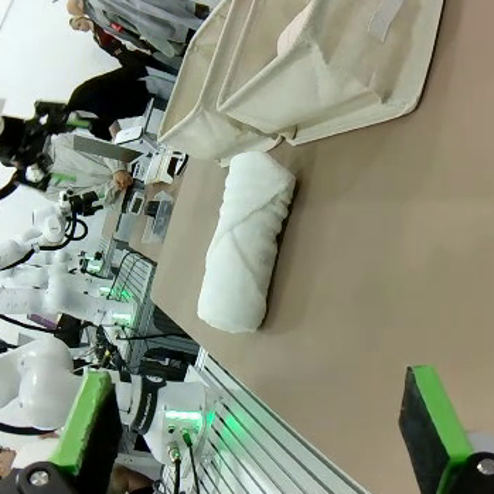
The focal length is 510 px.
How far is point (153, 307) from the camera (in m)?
2.061
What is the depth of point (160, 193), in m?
2.390
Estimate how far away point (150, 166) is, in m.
2.827
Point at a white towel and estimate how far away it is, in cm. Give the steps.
Location: (248, 245)
Endpoints: (224, 331), (267, 153)
Size in pixels = sqrt((267 - 224)^2 + (331 - 153)^2) = 183 px
Physical size ≈ 21.6 cm
Distance from the camera = focal length * physical size / size in pixels = 510 * 21.6 / 183 = 60.2 cm
